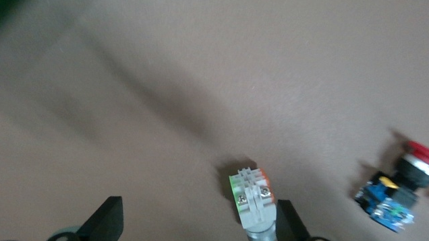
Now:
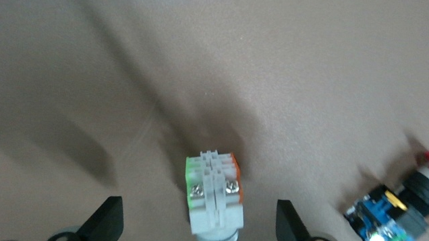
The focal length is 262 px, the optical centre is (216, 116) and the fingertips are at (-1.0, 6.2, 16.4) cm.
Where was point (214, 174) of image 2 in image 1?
[251, 186]
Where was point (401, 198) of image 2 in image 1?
[394, 180]
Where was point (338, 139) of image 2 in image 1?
[338, 142]
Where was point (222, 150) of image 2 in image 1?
[254, 166]
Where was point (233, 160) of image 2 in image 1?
[262, 173]
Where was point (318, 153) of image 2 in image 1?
[325, 155]
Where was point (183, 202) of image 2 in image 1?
[232, 208]
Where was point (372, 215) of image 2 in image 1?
[373, 196]
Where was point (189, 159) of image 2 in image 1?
[231, 177]
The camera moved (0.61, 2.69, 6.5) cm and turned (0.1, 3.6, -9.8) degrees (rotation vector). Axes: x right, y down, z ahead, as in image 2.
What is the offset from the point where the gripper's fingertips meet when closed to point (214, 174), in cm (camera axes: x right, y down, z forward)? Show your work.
Same point in image 1: (251, 186)
Lens distortion: small
Without the rotation = (251, 186) rotated by (-0.1, -3.6, 9.8) degrees = (222, 190)
Shift in y = 190 - 174 = 16 px
Pixels from centre = 190 - 116 = 74 px
Depth = (focal length · move down - pixels from centre · move ahead) / shift = (262 · 2.69 - 74 · 6.5) / 16 = (704.78 - 481) / 16 = 223.78 / 16 = 14.0 cm
Right of the camera = (x - centre x) · depth / focal length = (214 - 216) · 14.0 / 262 = -0.1 cm
Down from the camera = (y - centre y) · depth / focal length = (174 - 116) · 14.0 / 262 = 3.1 cm
From the fingertips = (right, down, depth) - fingertips = (-0.1, 3.1, 14.0) - (-1.0, 6.2, 16.4) = (0.9, -3.1, -2.4) cm
Is that point where the fingertips would close? no
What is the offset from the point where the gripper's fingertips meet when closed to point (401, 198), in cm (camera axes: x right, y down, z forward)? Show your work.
Same point in image 1: (394, 180)
Lens distortion: small
Without the rotation = (394, 180) rotated by (-0.1, -3.6, 9.8) degrees = (358, 205)
Shift in x = 358 - 401 = -43 px
Pixels from centre = 358 - 216 = 142 px
Depth = (focal length · move right - pixels from centre · move ahead) / shift = (262 · 0.61 - 142 · 6.5) / (-43) = (159.82 - 923) / (-43) = -763.18 / (-43) = 17.7 cm
Right of the camera ≈ 12.6 cm
Down from the camera ≈ 5.7 cm
From the fingertips = (right, down, depth) - fingertips = (12.6, 5.7, 17.7) - (-1.0, 6.2, 16.4) = (13.6, -0.5, 1.3) cm
Is that point where the fingertips would close? no
